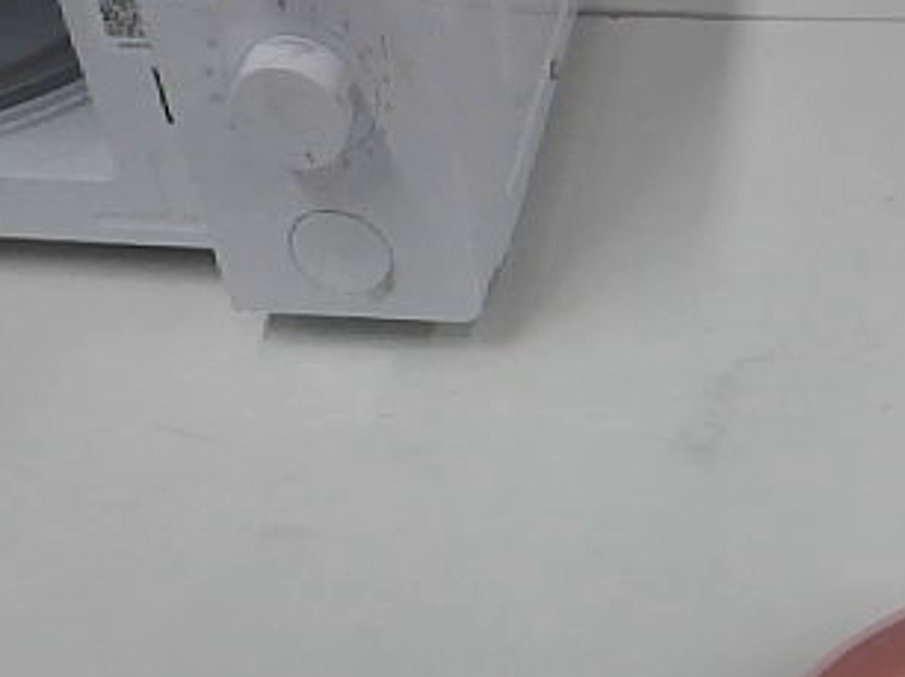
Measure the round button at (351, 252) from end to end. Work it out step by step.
Actual span ~ 3.6 cm
Endpoints: (291, 252), (391, 252)
Apparent span = 391 - 291 = 100 px
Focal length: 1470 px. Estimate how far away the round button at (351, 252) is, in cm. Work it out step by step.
Depth = focal length * actual span / apparent span = 1470 * 3.6 / 100 = 52.9 cm
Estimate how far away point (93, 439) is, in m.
0.516
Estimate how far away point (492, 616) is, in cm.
45.6
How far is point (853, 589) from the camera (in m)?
0.458
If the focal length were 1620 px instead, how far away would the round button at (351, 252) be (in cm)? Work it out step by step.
Depth = focal length * actual span / apparent span = 1620 * 3.6 / 100 = 58.3 cm
